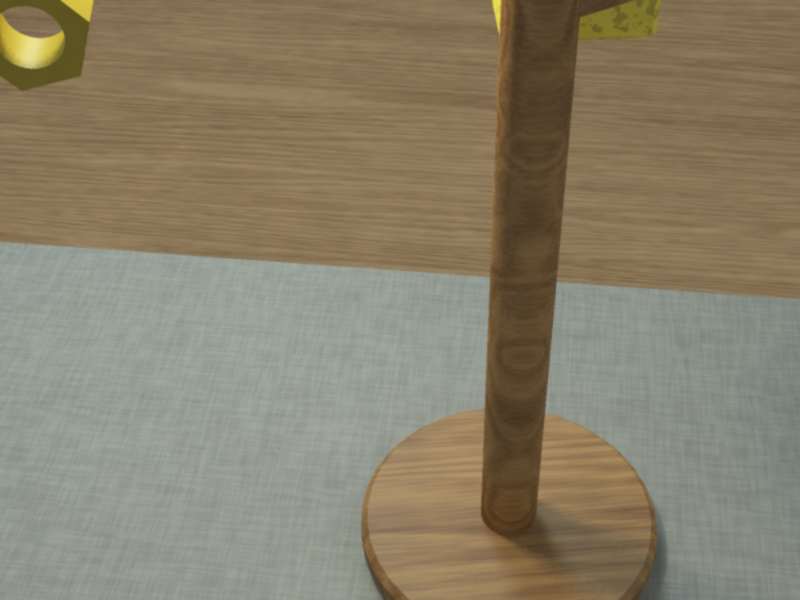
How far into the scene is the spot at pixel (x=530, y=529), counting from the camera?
0.54 m
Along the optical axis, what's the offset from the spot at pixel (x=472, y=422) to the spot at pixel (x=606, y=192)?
1.44 m
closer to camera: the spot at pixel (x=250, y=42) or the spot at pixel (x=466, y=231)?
the spot at pixel (x=466, y=231)
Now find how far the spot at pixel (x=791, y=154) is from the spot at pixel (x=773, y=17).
0.45 m
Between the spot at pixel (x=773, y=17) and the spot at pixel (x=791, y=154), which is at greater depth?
the spot at pixel (x=773, y=17)
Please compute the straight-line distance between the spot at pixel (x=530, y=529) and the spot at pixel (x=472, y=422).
0.07 m
